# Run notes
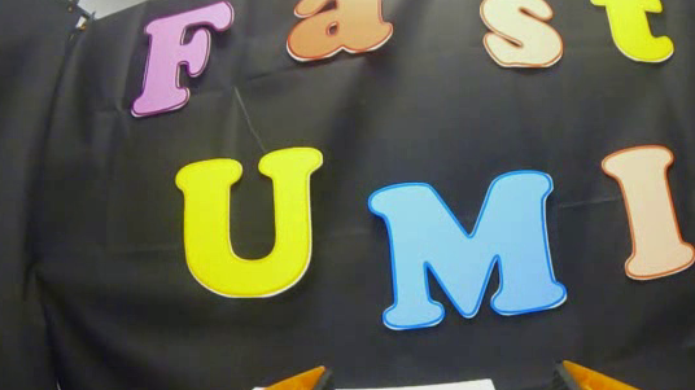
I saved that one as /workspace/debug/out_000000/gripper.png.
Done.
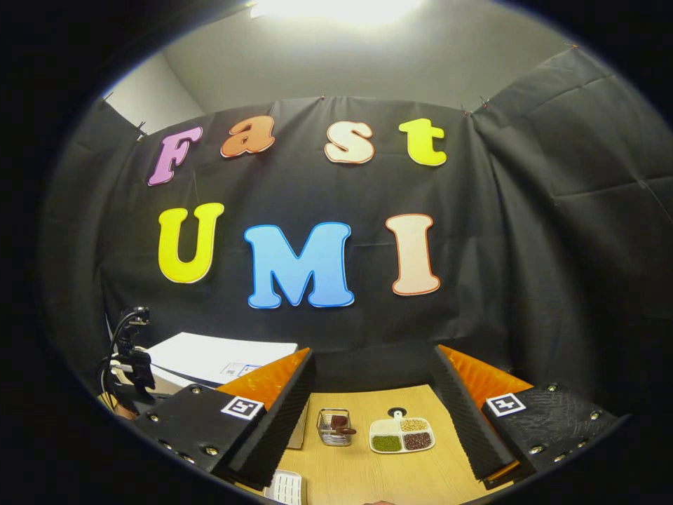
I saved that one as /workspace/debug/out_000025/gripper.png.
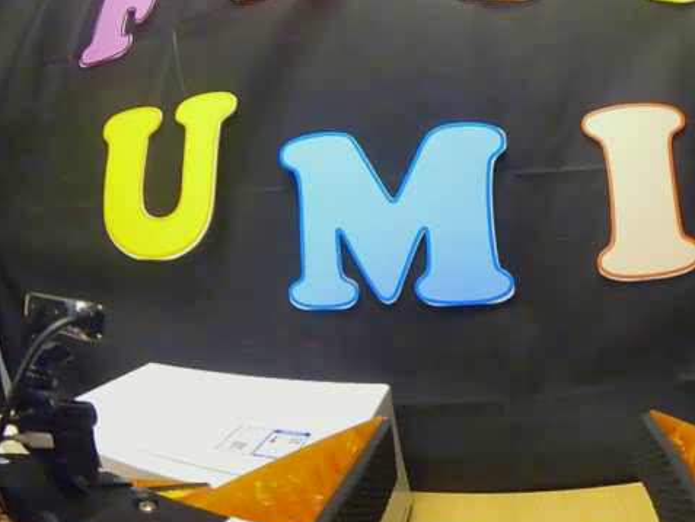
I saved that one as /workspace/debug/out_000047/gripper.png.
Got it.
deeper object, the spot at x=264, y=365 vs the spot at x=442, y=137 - The spot at x=264, y=365.
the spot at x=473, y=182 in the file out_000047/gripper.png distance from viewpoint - 64.7 centimeters.
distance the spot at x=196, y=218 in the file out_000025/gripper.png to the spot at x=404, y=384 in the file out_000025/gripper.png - 99.8 centimeters.
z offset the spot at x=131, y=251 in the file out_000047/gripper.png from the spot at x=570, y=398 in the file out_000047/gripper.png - 17.1 centimeters.
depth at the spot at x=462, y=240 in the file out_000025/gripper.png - 69.9 centimeters.
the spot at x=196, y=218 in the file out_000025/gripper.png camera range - 68.3 centimeters.
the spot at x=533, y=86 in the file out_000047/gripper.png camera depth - 61.1 centimeters.
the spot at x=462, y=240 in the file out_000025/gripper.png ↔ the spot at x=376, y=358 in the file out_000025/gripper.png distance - 55.4 centimeters.
